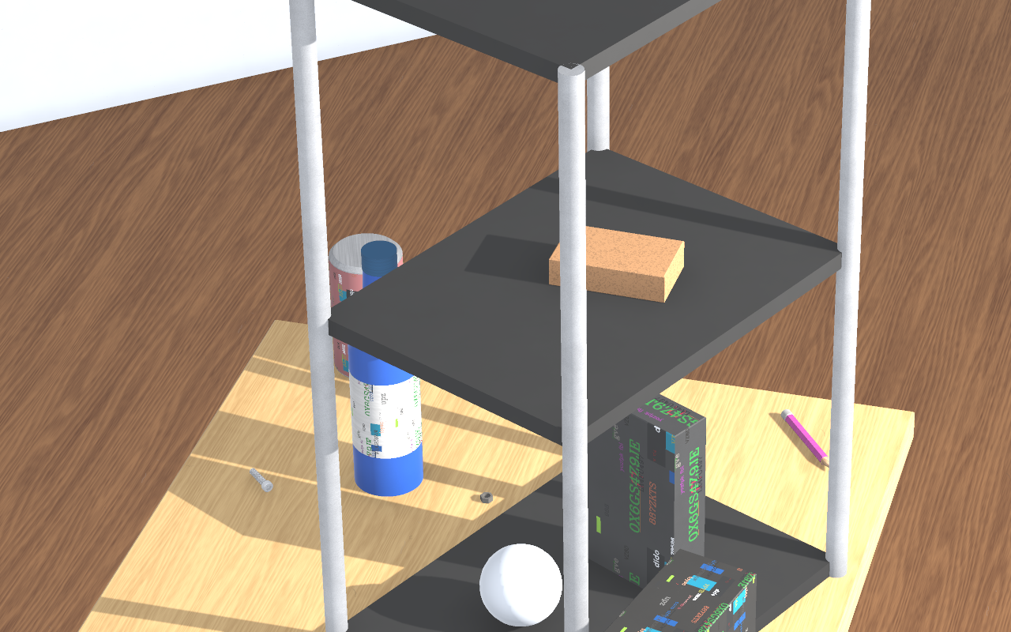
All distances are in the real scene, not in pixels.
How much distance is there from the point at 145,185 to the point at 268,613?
7.614 ft

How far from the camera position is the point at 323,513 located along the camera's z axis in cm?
278.2

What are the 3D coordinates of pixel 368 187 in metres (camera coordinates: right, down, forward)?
(-0.200, -0.187, 5.133)

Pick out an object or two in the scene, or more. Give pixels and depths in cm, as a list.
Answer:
- box (647, 490): 283.1 cm

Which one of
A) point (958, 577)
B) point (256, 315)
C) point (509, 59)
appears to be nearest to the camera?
point (509, 59)

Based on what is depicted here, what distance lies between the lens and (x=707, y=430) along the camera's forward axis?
3.106 m

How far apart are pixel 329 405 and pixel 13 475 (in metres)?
1.882

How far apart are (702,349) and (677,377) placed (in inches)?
1.25

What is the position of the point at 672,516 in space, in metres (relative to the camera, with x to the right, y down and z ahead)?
(0.134, 0.160, 2.822)

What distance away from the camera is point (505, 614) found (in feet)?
9.251

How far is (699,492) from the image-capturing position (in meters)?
2.834

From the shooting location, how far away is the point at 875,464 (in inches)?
120.40

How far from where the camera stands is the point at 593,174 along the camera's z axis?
9.384 ft

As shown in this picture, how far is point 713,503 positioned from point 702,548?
0.124m

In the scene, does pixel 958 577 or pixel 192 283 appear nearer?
pixel 958 577

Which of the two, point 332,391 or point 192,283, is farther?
point 192,283

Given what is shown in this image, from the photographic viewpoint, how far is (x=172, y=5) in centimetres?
530.5

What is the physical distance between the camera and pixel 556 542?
2946 mm
